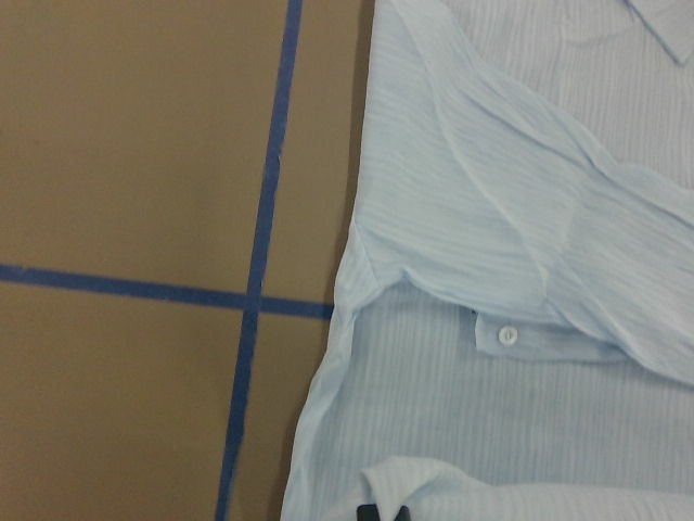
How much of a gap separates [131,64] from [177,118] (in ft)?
0.155

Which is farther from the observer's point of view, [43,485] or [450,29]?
[450,29]

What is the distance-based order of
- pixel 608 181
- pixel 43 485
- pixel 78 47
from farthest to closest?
pixel 608 181
pixel 78 47
pixel 43 485

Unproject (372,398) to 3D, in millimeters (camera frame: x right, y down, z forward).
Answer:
(15, 80, 297)

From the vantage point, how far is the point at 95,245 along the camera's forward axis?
29.5cm

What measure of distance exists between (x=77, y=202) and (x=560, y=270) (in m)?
0.305

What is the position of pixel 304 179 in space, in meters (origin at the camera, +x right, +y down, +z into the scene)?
(-0.028, -0.054, 0.322)

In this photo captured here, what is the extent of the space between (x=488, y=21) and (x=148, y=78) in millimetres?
242

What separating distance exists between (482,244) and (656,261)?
123 mm

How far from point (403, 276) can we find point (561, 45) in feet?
0.707

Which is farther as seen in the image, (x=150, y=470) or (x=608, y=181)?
(x=608, y=181)

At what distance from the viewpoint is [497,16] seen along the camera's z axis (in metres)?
0.369

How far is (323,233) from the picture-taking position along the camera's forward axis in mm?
316

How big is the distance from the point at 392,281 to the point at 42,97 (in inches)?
9.60

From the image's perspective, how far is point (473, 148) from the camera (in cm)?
34.3

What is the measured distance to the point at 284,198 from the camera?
318 millimetres

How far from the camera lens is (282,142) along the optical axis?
325mm

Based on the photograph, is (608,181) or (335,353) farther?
(608,181)

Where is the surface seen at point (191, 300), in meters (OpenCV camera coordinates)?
(-0.092, 0.022, 0.297)

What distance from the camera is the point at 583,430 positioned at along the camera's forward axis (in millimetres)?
312

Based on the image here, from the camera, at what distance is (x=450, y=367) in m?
0.308

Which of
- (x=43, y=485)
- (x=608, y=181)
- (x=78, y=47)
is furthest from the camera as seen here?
(x=608, y=181)

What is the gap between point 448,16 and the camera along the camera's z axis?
1.191ft
